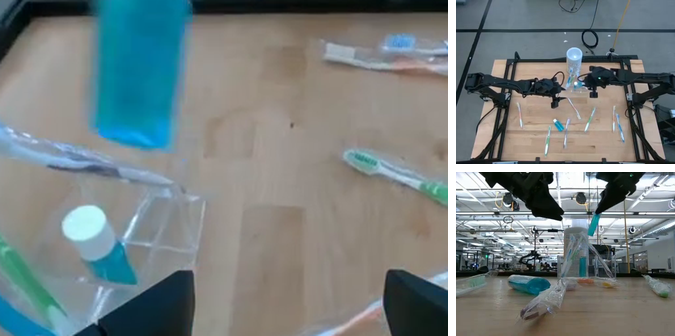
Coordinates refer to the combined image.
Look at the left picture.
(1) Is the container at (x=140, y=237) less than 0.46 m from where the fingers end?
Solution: Yep
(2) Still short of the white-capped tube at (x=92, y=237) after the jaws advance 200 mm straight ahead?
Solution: Nope
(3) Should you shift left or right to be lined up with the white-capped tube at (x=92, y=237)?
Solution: Left
